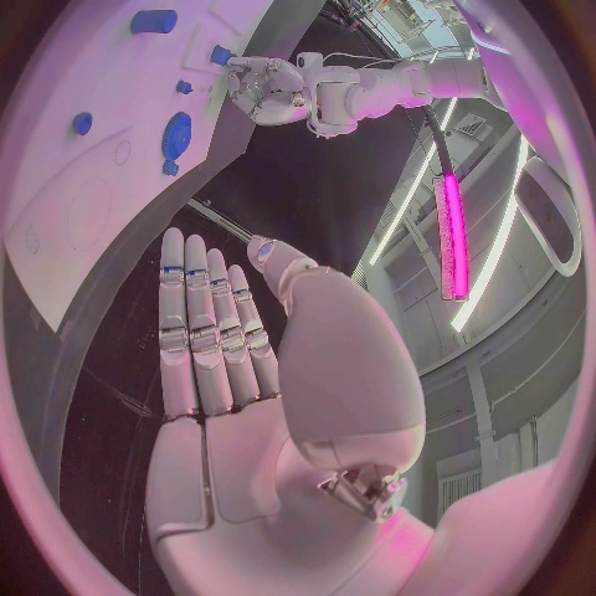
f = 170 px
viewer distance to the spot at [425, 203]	237 cm
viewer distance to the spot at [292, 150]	92 cm
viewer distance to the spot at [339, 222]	124 cm
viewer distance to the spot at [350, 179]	107 cm
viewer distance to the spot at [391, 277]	267 cm
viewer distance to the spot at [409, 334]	229 cm
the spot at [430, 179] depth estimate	211 cm
